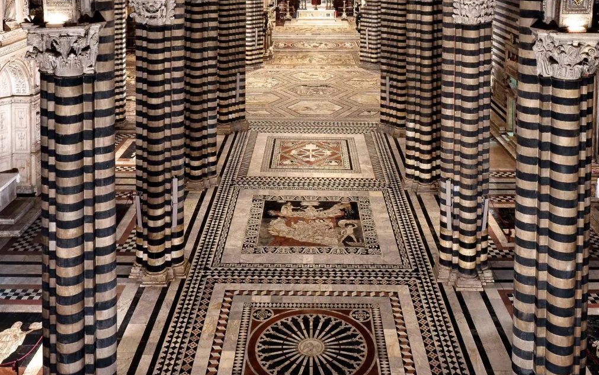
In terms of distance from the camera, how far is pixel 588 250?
701 centimetres

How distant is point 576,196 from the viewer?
261 inches

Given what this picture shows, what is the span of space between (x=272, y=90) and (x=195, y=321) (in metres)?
16.5

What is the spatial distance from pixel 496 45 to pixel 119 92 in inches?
450

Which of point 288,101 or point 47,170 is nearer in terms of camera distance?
point 47,170

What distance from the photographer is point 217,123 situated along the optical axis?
788 inches

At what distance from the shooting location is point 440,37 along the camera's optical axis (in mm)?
14071

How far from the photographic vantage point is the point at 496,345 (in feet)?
30.9

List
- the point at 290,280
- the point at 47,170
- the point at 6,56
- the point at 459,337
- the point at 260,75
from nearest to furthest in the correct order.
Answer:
1. the point at 47,170
2. the point at 459,337
3. the point at 290,280
4. the point at 6,56
5. the point at 260,75

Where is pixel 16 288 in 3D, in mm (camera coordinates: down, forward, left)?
(1585, 11002, 4434)

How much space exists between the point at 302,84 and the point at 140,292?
1691 centimetres

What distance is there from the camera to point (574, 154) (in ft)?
21.6

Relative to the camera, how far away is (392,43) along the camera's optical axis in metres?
18.9

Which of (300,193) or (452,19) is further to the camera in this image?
(300,193)

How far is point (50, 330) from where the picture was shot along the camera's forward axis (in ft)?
24.0

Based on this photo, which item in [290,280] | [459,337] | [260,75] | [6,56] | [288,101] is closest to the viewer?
[459,337]

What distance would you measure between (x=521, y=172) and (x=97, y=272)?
4.46 metres

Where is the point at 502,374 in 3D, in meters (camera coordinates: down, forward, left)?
(2.34, 8.77, -2.54)

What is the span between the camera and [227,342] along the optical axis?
378 inches

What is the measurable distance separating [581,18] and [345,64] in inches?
967

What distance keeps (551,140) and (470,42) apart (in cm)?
434

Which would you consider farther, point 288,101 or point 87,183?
point 288,101

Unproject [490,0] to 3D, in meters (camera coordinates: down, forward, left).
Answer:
(-2.79, 10.48, -2.87)
